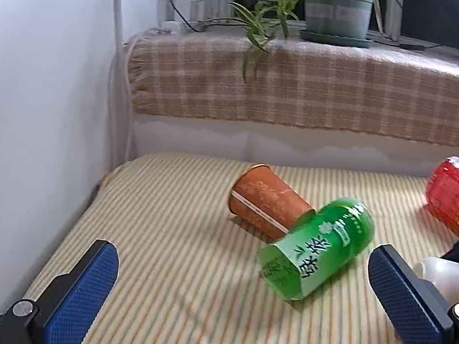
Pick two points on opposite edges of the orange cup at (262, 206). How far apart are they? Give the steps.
Real span: about 6.4 cm
Edge pixels: (246, 224), (285, 183)
Span in the image = sqrt((285 - 246)^2 + (224 - 183)^2) = 57 px
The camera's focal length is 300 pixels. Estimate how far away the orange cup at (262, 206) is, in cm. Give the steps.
Depth = focal length * real span / span in the image = 300 * 6.4 / 57 = 33.7 cm
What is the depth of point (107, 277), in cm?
9.6
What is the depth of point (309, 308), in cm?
25.3
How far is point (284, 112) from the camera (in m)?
0.480
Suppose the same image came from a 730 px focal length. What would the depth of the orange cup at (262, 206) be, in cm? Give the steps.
Depth = focal length * real span / span in the image = 730 * 6.4 / 57 = 82.0 cm
